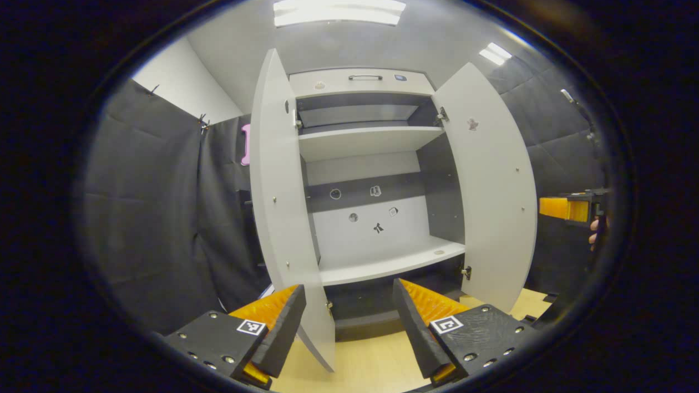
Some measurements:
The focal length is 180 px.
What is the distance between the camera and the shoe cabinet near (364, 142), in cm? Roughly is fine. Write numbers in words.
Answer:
fifty-five centimetres
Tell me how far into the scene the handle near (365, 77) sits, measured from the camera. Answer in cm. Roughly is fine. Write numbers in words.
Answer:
forty-six centimetres
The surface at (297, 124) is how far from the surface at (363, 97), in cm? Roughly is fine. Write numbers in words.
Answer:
twenty-four centimetres
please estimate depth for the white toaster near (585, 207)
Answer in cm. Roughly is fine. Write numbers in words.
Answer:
not visible
